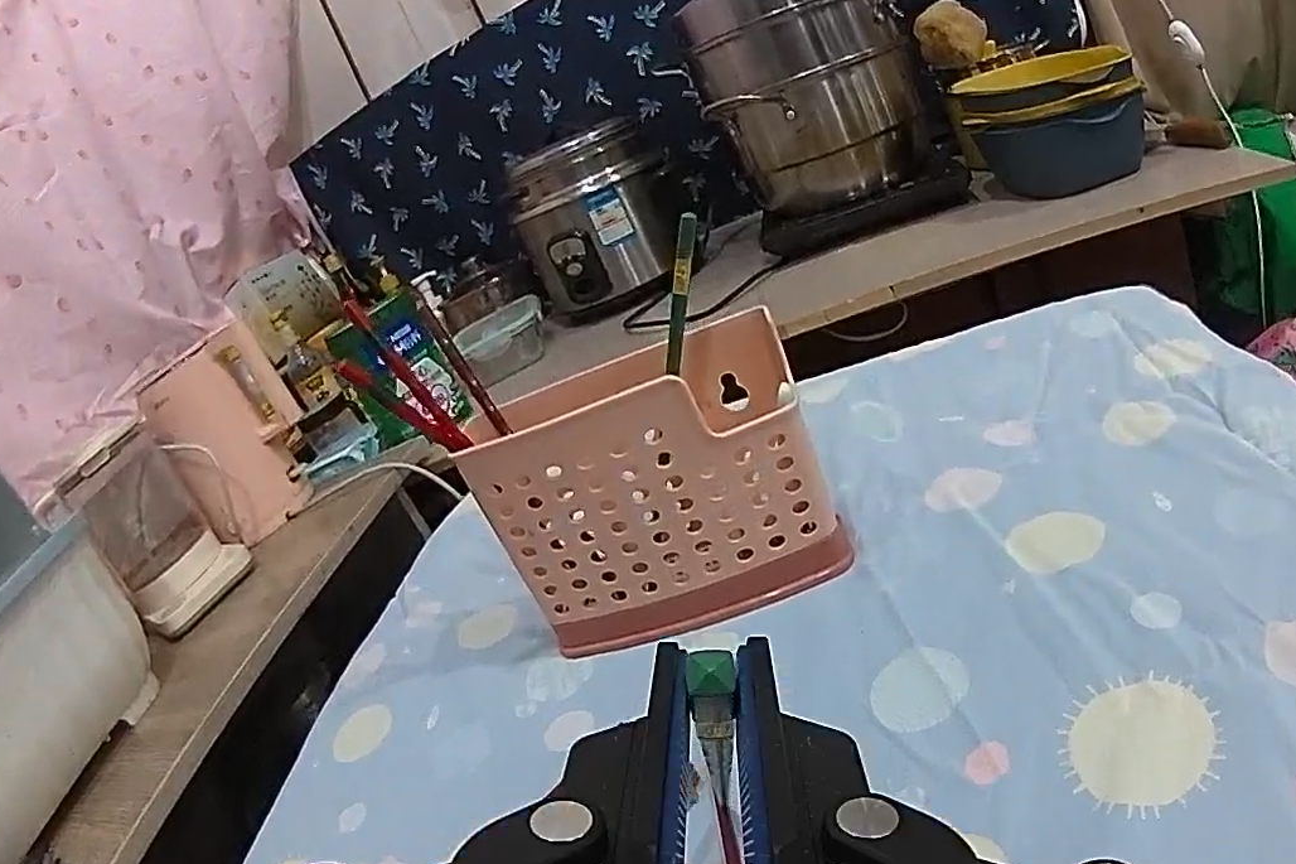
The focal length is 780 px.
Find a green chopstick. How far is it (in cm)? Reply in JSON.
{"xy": [685, 232], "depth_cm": 35.6}
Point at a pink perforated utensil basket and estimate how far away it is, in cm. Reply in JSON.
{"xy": [649, 506], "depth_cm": 41.1}
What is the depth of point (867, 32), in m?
0.830
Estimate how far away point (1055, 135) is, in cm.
73.8
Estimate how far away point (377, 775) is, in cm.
42.4
